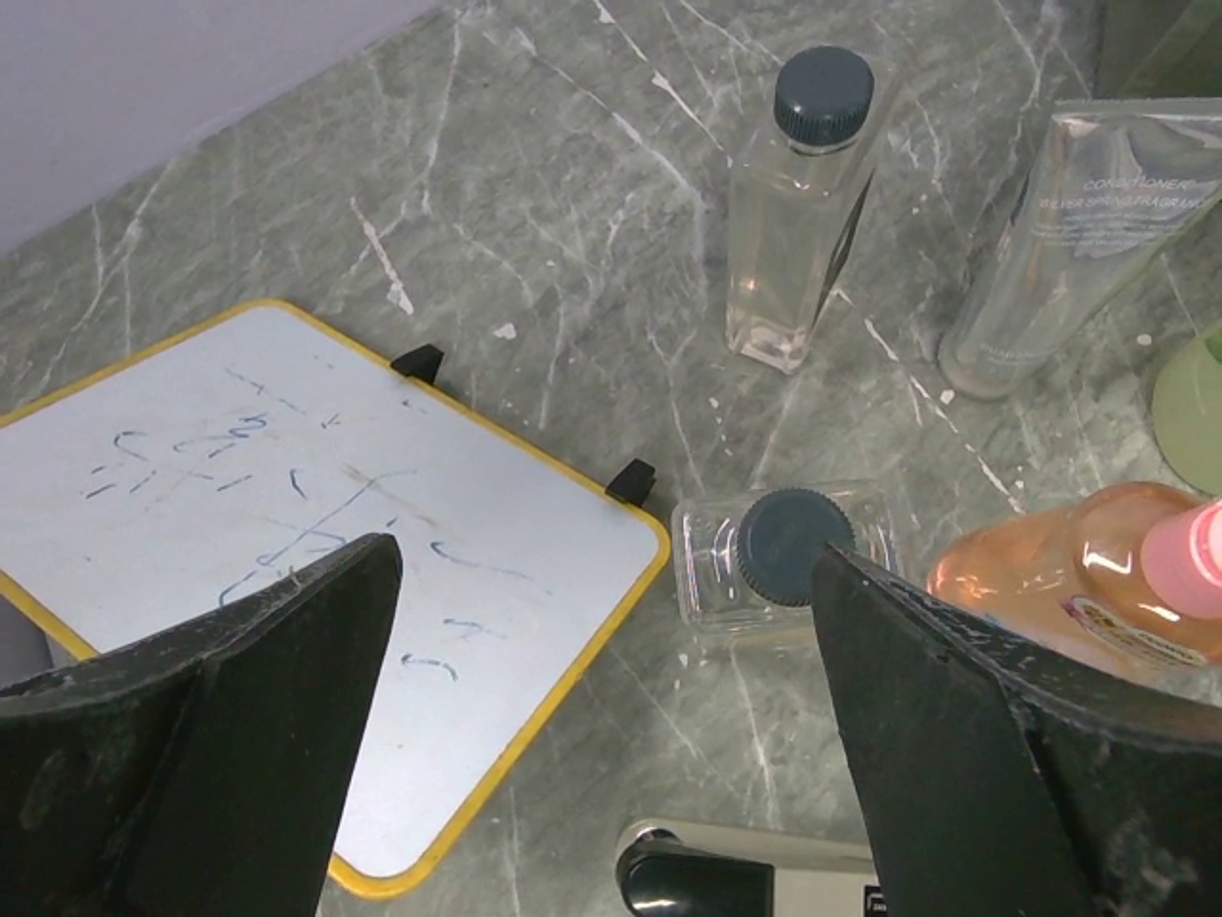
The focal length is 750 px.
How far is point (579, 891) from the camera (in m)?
0.365
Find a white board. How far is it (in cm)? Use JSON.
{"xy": [201, 472], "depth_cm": 35.5}
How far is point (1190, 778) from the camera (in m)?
0.051
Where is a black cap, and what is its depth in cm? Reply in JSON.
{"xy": [825, 85], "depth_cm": 27.2}
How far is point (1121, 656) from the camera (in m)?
0.243
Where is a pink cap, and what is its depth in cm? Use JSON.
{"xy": [1180, 549], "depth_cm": 19.8}
